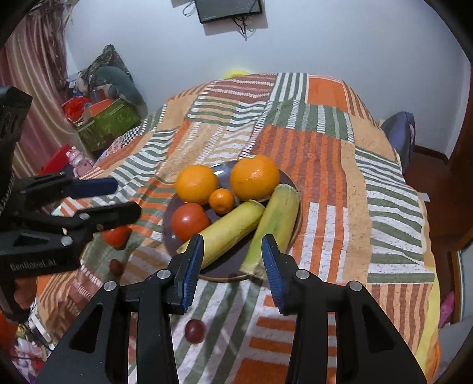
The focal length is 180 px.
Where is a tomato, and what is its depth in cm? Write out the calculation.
Position in the image: (191, 221)
Edges: (172, 231), (203, 209)
Span in pixels = sqrt((203 - 172)**2 + (231 - 209)**2) = 38 px
True span ~ 4.8 cm
Distance = focal length * true span / span in pixels = 180 * 4.8 / 38 = 22.7 cm
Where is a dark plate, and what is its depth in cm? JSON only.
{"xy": [171, 236], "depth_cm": 23.8}
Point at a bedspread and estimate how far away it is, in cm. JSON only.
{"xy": [325, 154], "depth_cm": 30.4}
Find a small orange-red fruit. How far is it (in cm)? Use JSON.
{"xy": [117, 236], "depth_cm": 24.3}
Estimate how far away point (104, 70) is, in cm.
96.2
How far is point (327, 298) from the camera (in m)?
0.063
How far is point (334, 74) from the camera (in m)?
0.865
